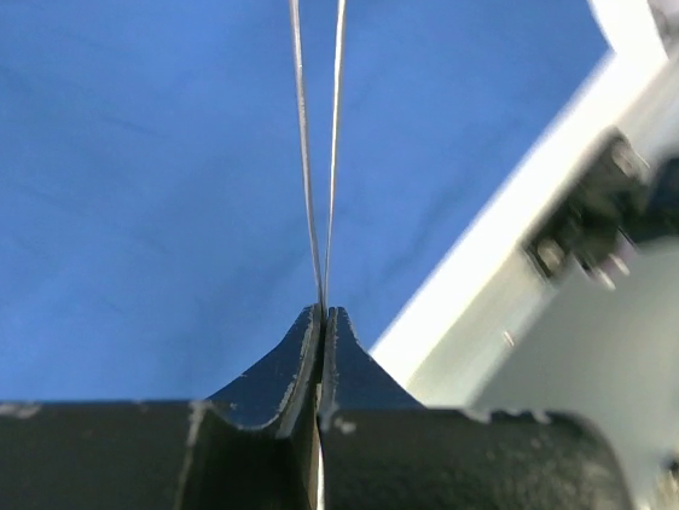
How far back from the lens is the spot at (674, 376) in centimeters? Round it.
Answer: 70
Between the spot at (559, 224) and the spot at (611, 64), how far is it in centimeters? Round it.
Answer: 20
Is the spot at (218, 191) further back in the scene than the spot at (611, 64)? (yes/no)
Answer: no
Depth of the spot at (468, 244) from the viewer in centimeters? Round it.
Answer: 48
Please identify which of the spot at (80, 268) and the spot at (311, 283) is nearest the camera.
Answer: spot at (80, 268)
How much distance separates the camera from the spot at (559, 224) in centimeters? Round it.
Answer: 53
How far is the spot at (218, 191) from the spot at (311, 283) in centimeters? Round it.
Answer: 11
